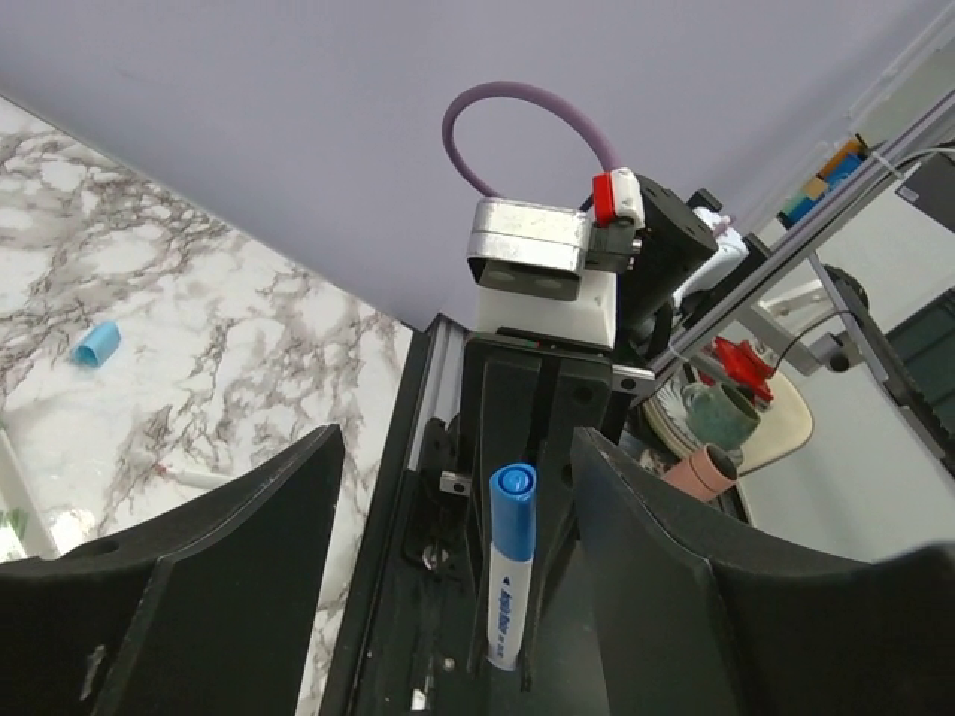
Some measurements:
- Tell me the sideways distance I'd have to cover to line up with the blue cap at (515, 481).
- 0.6 in right
